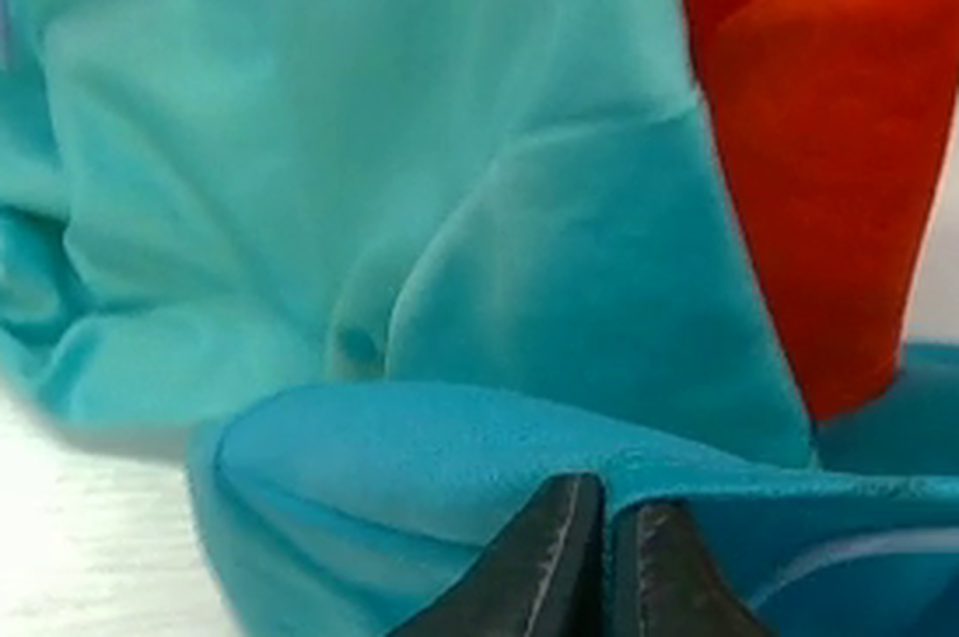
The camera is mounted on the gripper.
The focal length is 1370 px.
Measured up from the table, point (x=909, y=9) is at 262 millimetres.
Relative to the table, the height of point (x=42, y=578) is 0 millimetres.
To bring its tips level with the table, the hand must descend 331 millimetres.
